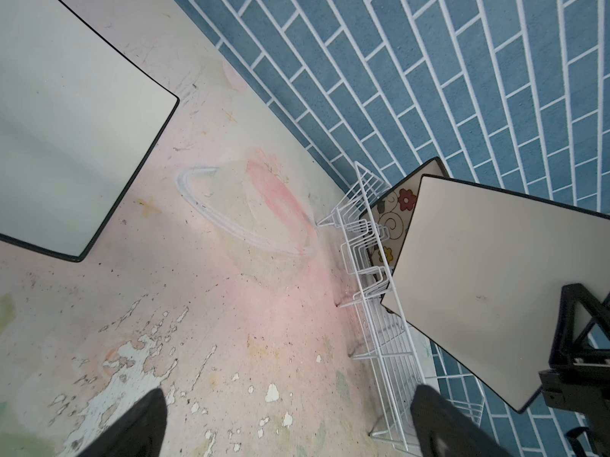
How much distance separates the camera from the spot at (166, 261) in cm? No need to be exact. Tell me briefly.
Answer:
The camera is 24cm from the spot at (166, 261).
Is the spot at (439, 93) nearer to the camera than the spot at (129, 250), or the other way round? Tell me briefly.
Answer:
The spot at (129, 250).
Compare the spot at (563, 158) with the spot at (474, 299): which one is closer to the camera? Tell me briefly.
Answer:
Closer: the spot at (474, 299)
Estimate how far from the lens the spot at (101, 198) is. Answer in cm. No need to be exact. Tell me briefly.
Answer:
Around 22cm.
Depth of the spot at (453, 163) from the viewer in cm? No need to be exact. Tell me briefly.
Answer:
Looks like 63cm.
